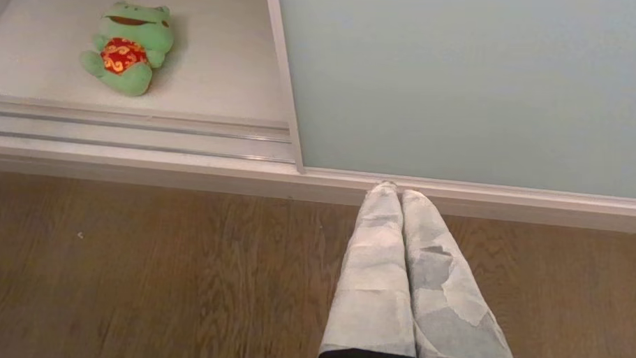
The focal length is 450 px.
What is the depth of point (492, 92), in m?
0.531
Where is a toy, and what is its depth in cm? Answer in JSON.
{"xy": [134, 38], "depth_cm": 73.5}
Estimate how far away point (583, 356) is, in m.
0.682
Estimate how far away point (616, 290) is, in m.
0.730
